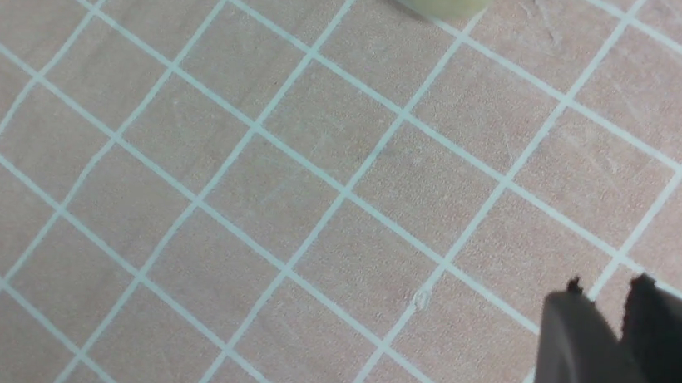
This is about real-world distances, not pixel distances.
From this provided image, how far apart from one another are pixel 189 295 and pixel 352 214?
75 millimetres

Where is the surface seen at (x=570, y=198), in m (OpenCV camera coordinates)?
(0.088, 0.003, 0.294)

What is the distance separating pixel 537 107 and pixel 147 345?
18.5cm

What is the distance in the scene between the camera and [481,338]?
29.0 cm

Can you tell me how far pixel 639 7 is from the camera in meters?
0.303

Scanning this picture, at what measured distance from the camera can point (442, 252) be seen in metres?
0.298

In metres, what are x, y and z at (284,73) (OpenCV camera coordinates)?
(-0.024, -0.051, 0.322)

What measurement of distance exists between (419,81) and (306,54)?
0.165 ft

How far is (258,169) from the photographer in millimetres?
316

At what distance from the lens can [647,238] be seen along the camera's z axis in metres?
0.287

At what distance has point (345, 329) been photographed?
29.9 centimetres

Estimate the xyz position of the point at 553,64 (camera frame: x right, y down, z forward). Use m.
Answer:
(0.085, -0.051, 0.305)

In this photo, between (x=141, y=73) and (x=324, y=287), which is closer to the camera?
(x=324, y=287)

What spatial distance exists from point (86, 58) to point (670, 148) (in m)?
0.249

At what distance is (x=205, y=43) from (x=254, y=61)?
0.025 metres

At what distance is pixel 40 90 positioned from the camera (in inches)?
13.38

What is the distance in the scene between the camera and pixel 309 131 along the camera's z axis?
31.6 centimetres

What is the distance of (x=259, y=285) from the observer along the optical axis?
30.7 centimetres

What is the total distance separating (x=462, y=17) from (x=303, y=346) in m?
0.147
